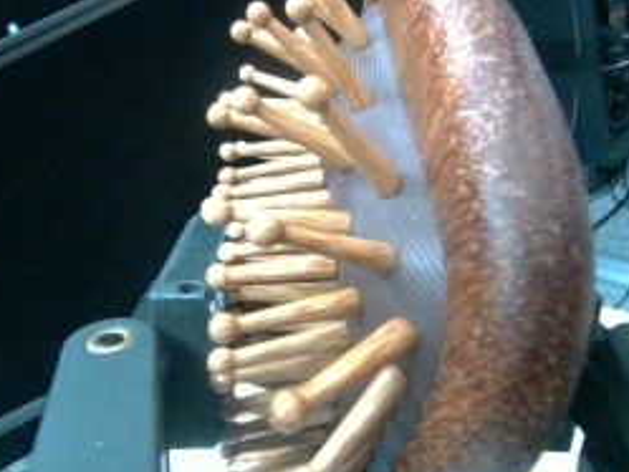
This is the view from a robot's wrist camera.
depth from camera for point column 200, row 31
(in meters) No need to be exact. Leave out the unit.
1.20

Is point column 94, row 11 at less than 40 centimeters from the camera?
nope

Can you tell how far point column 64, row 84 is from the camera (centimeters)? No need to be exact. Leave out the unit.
102

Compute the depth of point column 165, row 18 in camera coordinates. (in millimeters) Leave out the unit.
1129

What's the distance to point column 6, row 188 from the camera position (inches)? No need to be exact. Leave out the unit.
40

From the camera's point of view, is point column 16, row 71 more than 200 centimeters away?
nope

